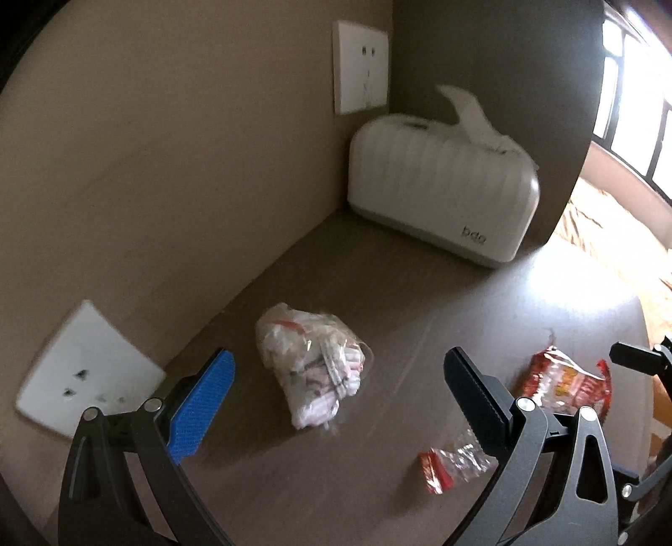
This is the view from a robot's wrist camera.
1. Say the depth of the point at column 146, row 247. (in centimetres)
I'd say 10.6 cm.
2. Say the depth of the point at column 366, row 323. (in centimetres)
I'd say 17.0 cm.
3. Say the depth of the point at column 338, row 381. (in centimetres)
I'd say 11.5 cm.
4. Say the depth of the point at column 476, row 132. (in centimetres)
I'd say 14.8 cm.
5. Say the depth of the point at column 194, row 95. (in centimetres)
I'd say 8.7 cm.
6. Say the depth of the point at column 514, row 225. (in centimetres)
I'd say 15.8 cm.
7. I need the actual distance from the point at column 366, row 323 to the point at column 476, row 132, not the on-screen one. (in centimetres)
Around 16.4 cm.
